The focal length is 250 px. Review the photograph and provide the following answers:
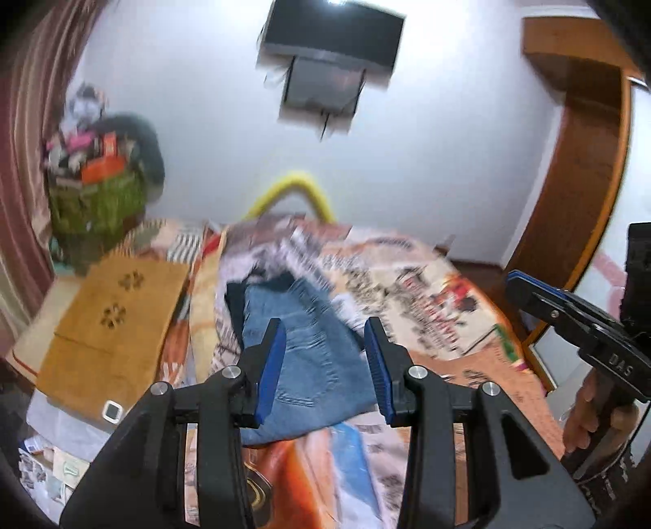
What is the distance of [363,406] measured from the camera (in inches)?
12.94

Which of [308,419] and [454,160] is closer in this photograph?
[308,419]

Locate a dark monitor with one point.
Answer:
(334, 36)

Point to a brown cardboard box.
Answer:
(109, 321)

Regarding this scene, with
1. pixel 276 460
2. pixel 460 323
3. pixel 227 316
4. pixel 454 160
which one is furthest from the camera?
pixel 454 160

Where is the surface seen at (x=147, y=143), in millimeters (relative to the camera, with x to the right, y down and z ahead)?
(-991, -665, 1011)

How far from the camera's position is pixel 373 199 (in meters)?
1.601

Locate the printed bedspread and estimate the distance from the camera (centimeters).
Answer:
[440, 309], 66.9 centimeters

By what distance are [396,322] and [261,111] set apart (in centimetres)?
128.1

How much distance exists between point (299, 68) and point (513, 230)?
7.656ft

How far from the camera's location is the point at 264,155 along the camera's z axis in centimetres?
133.0

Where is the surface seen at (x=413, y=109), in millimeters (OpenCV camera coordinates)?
(545, -950, 1272)

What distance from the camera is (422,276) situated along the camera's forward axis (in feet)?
2.473

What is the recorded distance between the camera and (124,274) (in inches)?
21.84

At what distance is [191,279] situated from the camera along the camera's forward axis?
2.174ft

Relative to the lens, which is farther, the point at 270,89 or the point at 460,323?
the point at 270,89

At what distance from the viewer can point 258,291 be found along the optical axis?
20.46 inches

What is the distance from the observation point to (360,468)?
24.4 cm

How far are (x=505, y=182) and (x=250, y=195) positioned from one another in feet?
6.611

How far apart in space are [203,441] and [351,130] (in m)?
1.526
